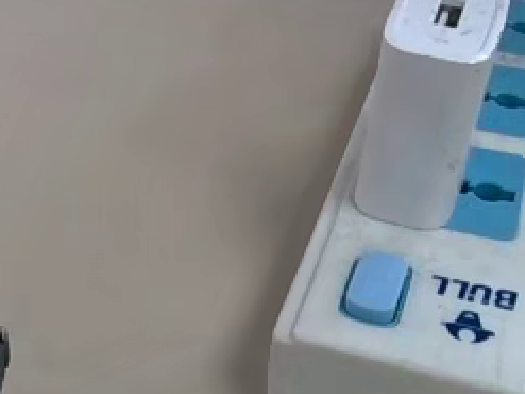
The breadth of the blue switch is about 0.5in.
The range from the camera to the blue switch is 6.8in.
